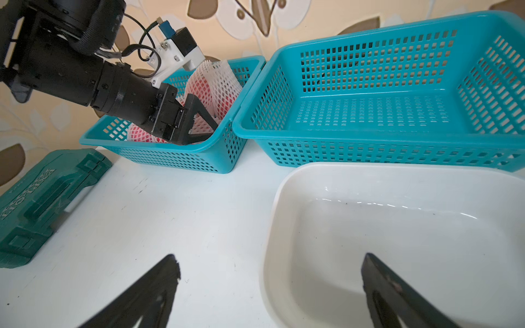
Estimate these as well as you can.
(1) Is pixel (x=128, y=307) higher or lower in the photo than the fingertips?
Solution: In the photo, pixel (x=128, y=307) appears lower than the fingertips.
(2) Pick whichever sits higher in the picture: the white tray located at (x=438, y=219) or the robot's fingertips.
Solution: The white tray located at (x=438, y=219) is higher in the picture.
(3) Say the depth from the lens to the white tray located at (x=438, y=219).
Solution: Measured from the camera, the white tray located at (x=438, y=219) is 0.212 metres away.
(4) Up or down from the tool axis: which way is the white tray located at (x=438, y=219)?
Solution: In the gripper's own frame, the vertical direction toward the white tray located at (x=438, y=219) is down.
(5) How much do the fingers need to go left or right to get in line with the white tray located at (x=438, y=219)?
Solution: The side offset from the fingertips to the white tray located at (x=438, y=219) works out to 0.198 metres to the right.
